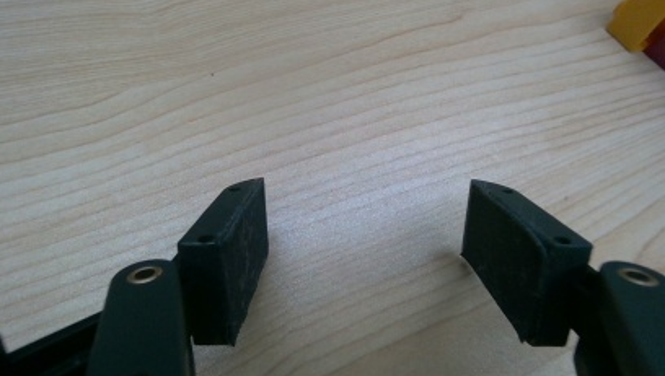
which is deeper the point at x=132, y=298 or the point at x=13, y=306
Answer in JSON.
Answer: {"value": "point at x=13, y=306"}
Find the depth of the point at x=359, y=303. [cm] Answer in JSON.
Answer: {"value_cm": 10.1}
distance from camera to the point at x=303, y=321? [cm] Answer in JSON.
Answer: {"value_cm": 9.7}
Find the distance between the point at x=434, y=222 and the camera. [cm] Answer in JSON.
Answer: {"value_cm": 11.5}
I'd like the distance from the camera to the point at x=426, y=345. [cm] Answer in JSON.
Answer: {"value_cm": 9.6}
